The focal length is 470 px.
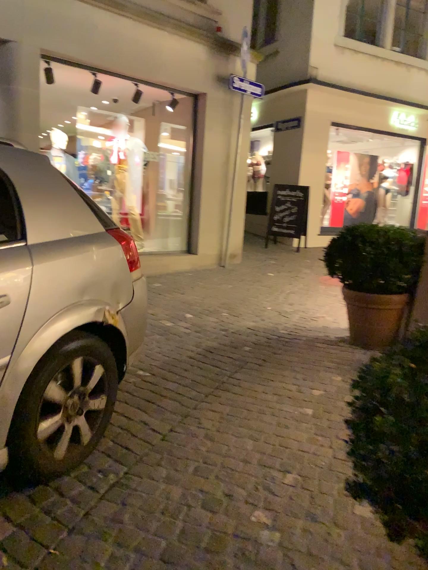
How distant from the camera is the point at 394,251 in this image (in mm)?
3605

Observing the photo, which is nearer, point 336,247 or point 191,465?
point 191,465

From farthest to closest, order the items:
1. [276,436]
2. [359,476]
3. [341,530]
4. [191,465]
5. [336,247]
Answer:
[336,247] > [276,436] > [191,465] > [341,530] > [359,476]

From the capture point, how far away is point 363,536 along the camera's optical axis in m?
1.76

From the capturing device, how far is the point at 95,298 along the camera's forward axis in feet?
6.87

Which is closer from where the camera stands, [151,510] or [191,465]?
[151,510]

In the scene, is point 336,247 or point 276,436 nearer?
point 276,436

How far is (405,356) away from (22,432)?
4.55ft

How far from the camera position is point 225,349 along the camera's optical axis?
3.75m

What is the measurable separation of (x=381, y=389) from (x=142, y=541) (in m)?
1.19

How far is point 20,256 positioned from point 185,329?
255 cm

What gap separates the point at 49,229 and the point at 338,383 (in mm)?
2136

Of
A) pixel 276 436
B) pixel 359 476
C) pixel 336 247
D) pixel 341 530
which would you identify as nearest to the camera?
pixel 359 476

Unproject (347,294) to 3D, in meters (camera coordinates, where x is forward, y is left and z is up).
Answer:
(3.77, -1.07, -0.12)

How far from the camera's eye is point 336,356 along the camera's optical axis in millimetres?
3617

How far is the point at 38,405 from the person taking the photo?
1816 mm

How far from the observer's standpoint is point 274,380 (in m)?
3.17

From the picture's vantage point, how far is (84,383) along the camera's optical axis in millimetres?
2119

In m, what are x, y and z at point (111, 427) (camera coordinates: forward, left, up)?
(2.45, 0.53, -0.77)

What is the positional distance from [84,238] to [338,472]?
1545 mm

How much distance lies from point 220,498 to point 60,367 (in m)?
0.85

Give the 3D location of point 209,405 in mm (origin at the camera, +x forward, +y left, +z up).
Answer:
(2787, 21, -747)

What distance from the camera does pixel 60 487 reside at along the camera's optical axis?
1.95m
